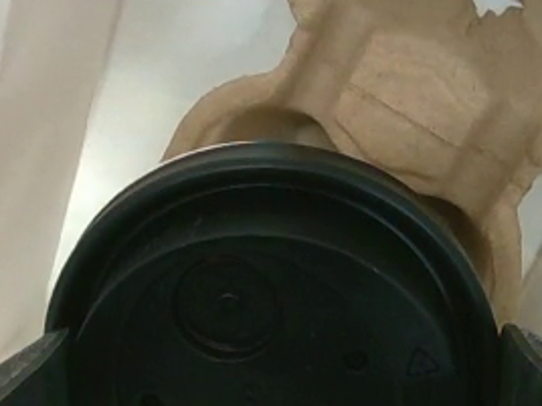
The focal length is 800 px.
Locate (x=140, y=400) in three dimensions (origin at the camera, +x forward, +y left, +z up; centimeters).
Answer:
(13.9, 2.3, -3.5)

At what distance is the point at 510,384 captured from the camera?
13.3 cm

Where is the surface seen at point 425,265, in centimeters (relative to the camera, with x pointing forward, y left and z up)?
(13.5, -2.7, -1.1)

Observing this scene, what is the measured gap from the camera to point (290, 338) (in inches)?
5.23

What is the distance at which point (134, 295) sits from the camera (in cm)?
13.4

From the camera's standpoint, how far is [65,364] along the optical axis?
0.450ft

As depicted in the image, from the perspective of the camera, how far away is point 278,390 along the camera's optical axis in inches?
5.34

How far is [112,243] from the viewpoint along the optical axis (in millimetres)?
141

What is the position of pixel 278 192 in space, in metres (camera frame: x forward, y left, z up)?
(0.137, -0.001, 0.002)

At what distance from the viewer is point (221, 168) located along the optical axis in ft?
0.45

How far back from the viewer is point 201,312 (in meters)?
0.14

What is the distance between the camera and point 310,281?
130mm
